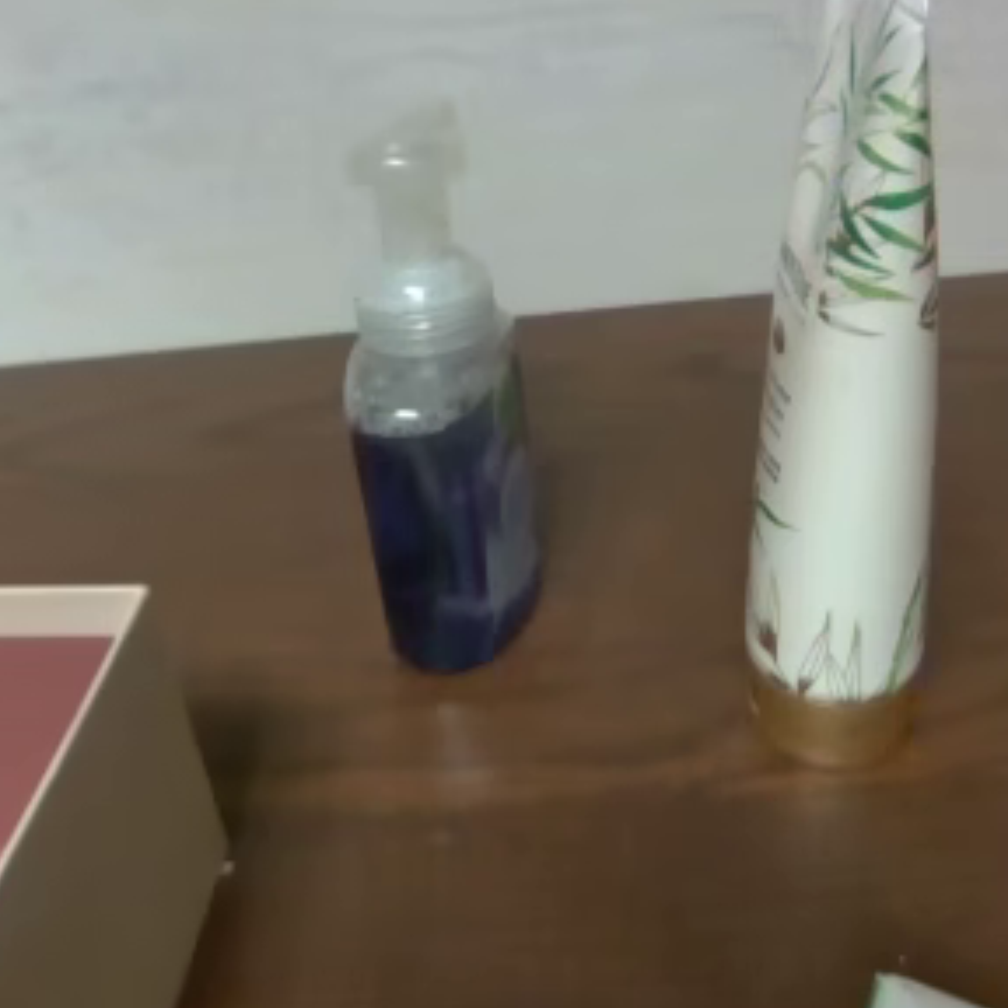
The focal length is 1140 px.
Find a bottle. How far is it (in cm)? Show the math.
Pixel: (435, 390)
Edges: (344, 408), (520, 374)
Size in the image = sqrt((520 - 344)**2 + (408 - 374)**2) = 179 px
Real size ~ 5.5 cm
Depth = focal length * real size / size in the image = 1140 * 5.5 / 179 = 35.0 cm
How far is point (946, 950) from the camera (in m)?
0.27
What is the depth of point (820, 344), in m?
0.26
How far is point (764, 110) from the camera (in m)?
0.54
